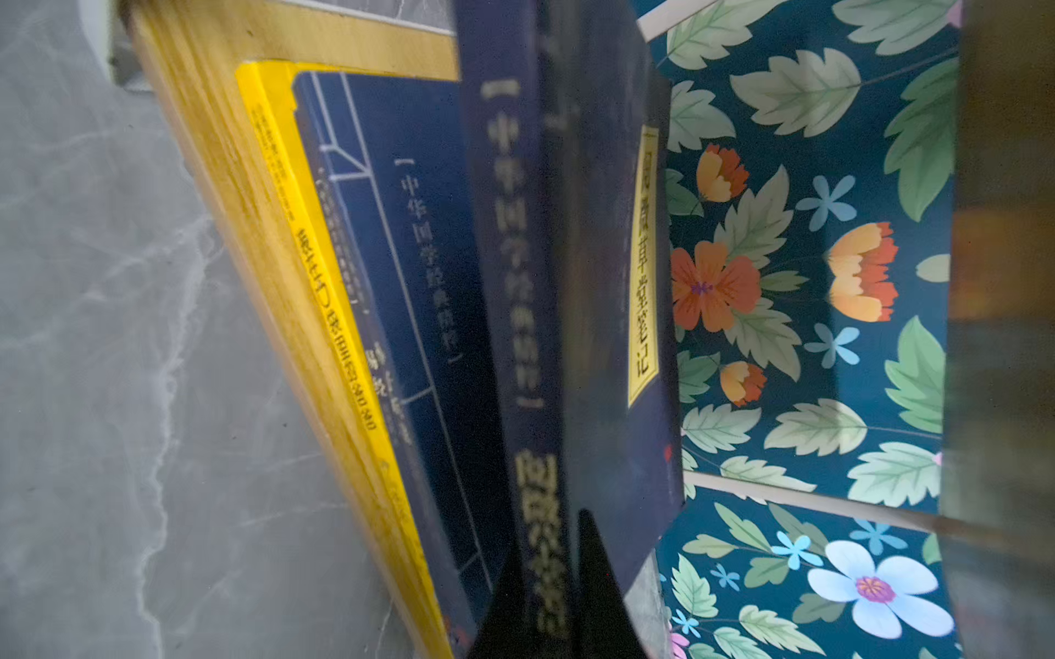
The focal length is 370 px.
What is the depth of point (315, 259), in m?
0.102
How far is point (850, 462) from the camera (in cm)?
28.5
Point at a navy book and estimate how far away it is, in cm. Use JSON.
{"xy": [379, 124], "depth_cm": 8.3}
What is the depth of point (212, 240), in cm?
12.0
